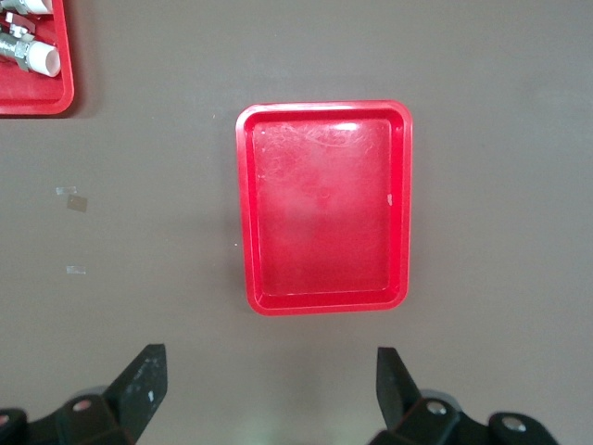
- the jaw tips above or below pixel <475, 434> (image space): above
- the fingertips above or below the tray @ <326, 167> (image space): below
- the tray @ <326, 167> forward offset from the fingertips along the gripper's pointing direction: 16.7in
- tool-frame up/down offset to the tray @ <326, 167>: up 4.0in
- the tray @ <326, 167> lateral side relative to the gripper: right
